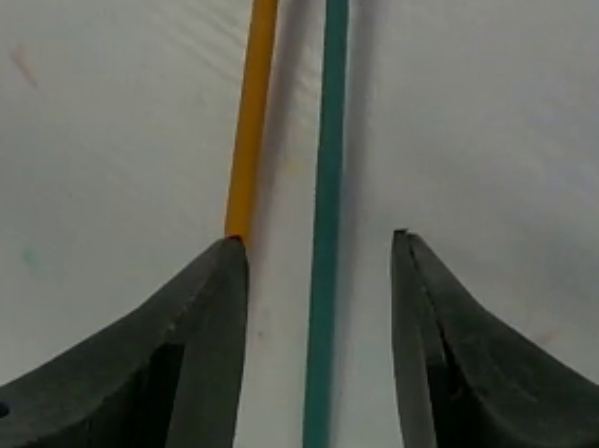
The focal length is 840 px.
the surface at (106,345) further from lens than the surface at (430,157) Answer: No.
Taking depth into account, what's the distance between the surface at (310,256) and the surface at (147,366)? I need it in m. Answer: 0.13 meters.
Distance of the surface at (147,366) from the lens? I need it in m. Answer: 0.09 meters.
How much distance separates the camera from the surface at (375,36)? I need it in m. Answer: 0.19 meters.
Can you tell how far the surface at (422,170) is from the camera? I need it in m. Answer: 0.20 meters.
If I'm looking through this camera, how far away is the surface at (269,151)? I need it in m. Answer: 0.21 meters.
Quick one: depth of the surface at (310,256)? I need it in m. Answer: 0.22 meters.
